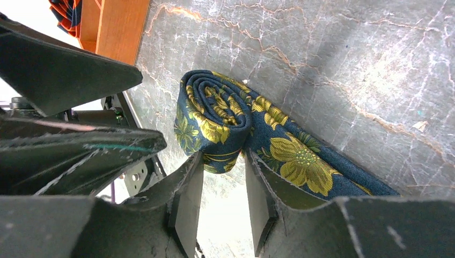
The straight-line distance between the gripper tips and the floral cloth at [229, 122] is 0.9 inches.
